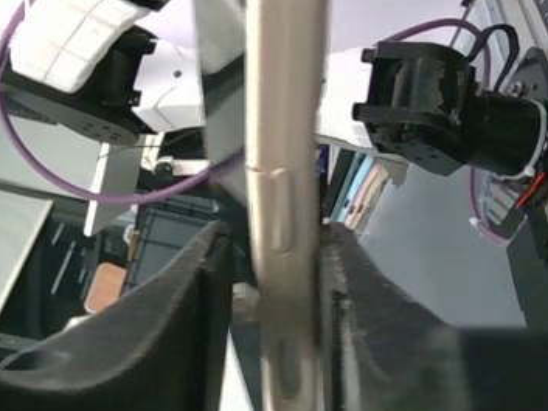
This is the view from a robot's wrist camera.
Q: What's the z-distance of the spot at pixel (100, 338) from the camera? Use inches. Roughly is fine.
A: It's roughly 3 inches from the lens.
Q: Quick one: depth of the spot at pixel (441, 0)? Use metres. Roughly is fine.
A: 0.78 metres from the camera.
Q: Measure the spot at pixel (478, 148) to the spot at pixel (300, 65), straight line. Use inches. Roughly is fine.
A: I get 17 inches.
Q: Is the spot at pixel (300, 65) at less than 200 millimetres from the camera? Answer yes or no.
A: Yes
